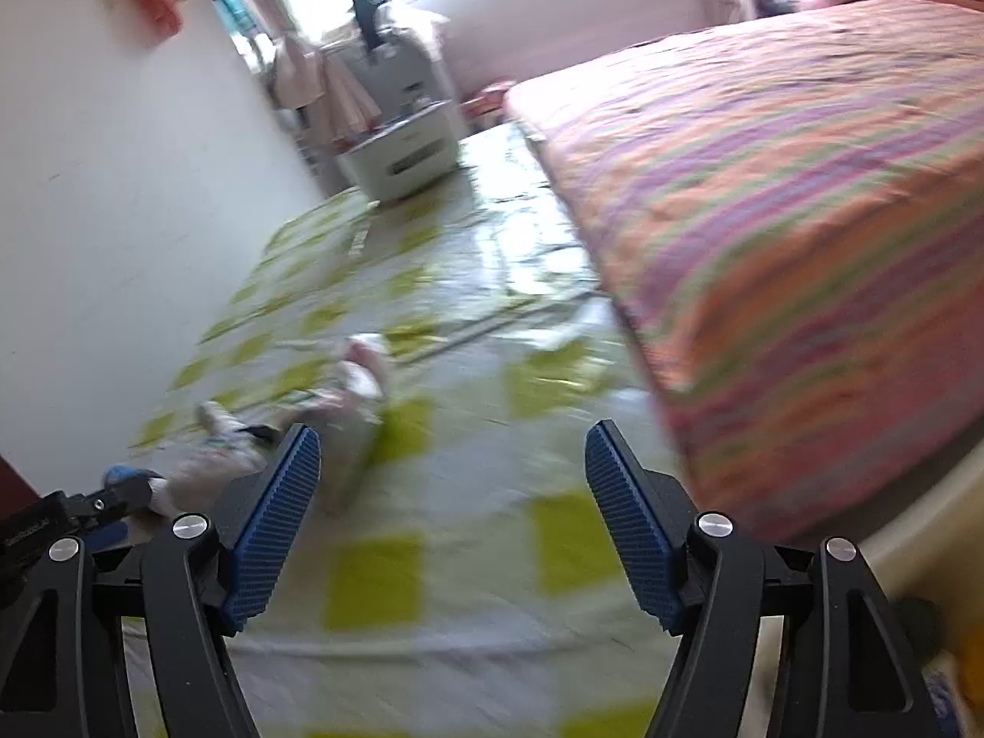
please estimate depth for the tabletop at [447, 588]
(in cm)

19.4 centimetres

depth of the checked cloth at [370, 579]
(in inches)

8.4 inches

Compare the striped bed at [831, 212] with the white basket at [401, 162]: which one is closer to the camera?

the striped bed

